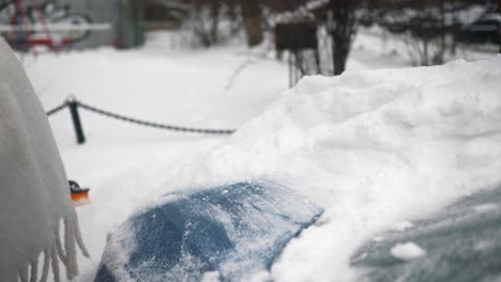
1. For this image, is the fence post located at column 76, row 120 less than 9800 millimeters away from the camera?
yep
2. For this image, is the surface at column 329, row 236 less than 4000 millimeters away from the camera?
yep
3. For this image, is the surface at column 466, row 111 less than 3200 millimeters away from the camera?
yep
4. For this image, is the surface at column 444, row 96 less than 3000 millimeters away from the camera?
yep
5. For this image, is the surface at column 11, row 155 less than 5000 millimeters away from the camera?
yep
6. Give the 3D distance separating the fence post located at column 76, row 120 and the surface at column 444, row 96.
334 centimeters
